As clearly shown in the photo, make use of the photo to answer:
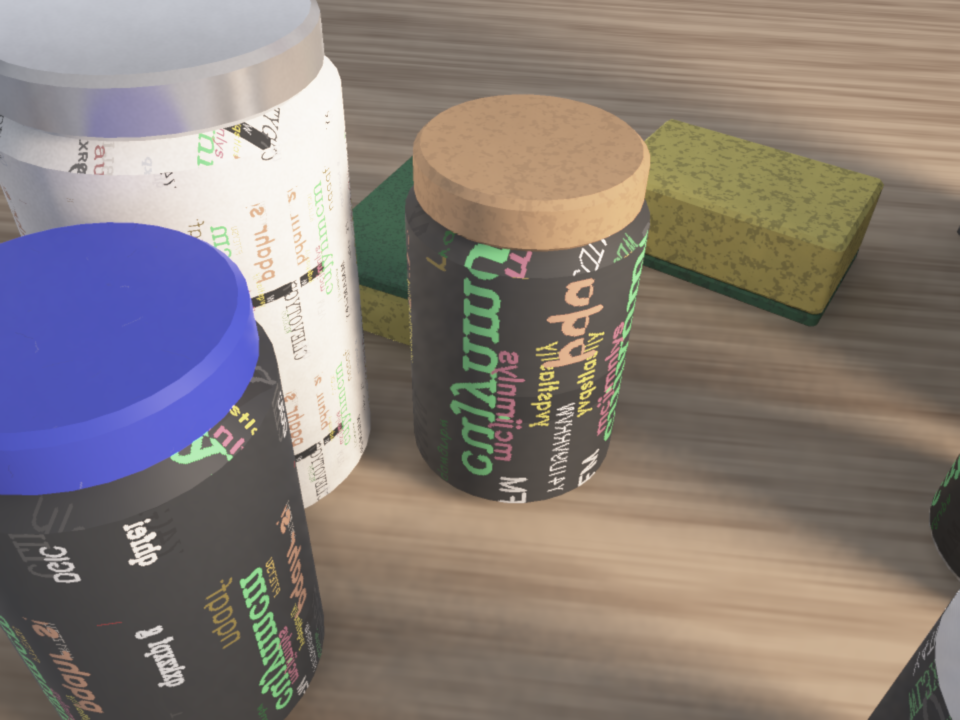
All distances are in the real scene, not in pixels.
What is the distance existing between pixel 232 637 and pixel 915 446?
0.812 feet

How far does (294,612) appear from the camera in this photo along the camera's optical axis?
0.205 m

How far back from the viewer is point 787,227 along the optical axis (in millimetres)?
340

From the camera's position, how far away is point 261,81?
0.187 metres

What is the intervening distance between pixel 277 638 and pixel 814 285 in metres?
0.254

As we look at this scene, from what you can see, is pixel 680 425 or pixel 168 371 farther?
pixel 680 425

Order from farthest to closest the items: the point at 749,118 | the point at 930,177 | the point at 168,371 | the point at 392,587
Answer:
1. the point at 749,118
2. the point at 930,177
3. the point at 392,587
4. the point at 168,371

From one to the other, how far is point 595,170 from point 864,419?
0.168 metres

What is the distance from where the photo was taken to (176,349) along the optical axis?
5.94 inches

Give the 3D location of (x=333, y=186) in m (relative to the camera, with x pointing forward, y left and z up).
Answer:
(0.221, 0.038, 0.045)

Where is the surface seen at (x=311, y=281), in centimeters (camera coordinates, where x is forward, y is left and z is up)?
(22.5, 4.5, 2.1)

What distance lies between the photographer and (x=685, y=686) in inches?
9.31

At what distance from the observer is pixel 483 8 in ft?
2.089

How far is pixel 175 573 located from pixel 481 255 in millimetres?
106

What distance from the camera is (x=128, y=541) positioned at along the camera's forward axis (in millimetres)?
151

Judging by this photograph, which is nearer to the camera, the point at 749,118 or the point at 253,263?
the point at 253,263

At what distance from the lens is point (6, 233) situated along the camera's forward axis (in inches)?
15.63
